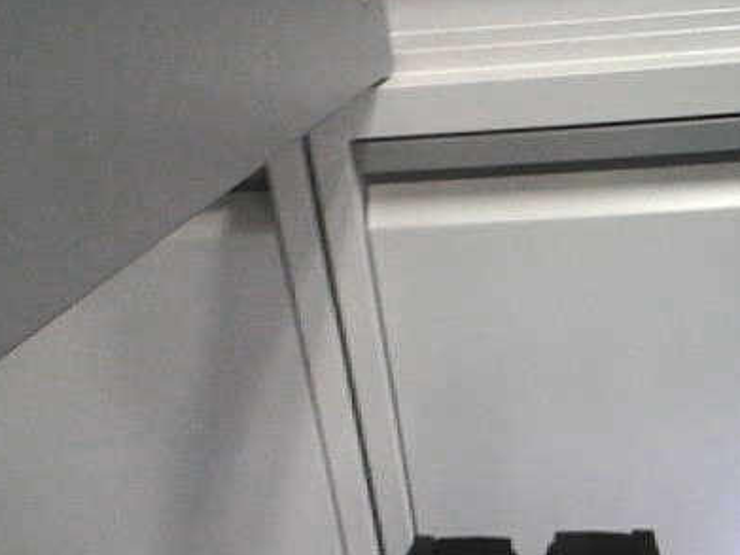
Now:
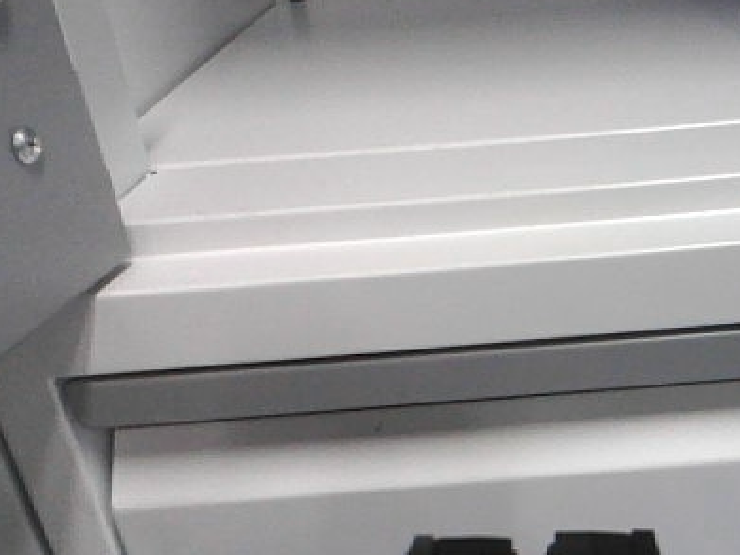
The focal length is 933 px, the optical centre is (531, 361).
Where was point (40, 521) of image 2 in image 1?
[324, 239]
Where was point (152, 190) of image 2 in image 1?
[390, 43]
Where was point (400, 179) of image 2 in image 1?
[541, 37]
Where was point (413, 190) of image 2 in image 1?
[551, 40]
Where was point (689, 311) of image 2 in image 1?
[717, 103]
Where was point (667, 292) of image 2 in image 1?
[704, 91]
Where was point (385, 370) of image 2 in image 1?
[537, 139]
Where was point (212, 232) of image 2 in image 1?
[437, 59]
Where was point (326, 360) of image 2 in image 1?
[502, 134]
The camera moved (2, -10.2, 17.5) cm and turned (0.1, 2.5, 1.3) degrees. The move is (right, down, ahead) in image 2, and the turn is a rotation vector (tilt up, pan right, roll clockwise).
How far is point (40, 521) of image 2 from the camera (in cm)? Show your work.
Match in image 1: (324, 239)
Lens distortion: small
Without the rotation = (324, 239) rotated by (-0.1, -2.5, -1.3) degrees = (278, 245)
Disparity in y = 245 - 521 = -276 px
Pixels from centre = 245 - 361 = -116 px
Depth = (focal length × move down - pixels from centre × move ahead) / disparity = (933 × (-10.2) - (-116) × 17.5) / (-276) = (-9516.6 - (-2030)) / (-276) = -7486.6 / (-276) = 27.1 cm
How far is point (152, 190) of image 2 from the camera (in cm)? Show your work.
Match in image 1: (390, 43)
Lens distortion: small
Without the rotation = (390, 43) rotated by (-0.1, -2.5, -1.3) degrees = (341, 46)
Disparity in x = 341 - 152 = 189 px
Pixels from centre = 341 - 531 = -190 px
Depth = (focal length × move right - pixels from centre × move ahead) / disparity = (933 × 2 - (-190) × 17.5) / 189 = (1866 - (-3325)) / 189 = 5191 / 189 = 27.5 cm
